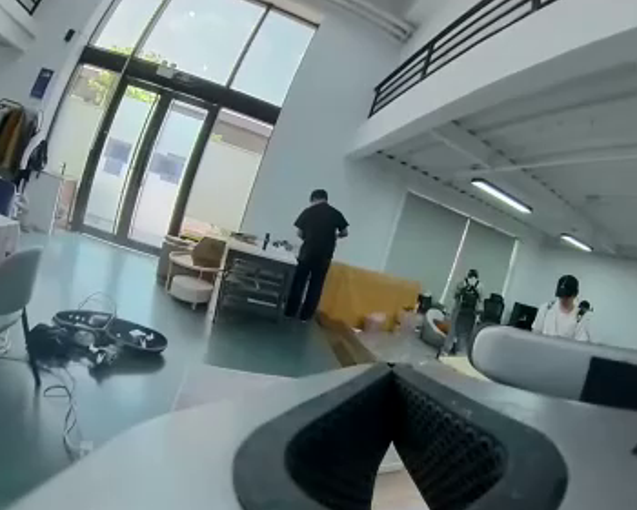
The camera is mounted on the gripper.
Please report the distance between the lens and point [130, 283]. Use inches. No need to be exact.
107
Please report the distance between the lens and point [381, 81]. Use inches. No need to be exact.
147
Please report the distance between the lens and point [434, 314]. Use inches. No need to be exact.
177
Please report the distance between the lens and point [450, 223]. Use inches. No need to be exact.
174
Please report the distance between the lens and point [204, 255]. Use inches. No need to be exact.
123
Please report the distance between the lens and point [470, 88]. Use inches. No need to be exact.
57
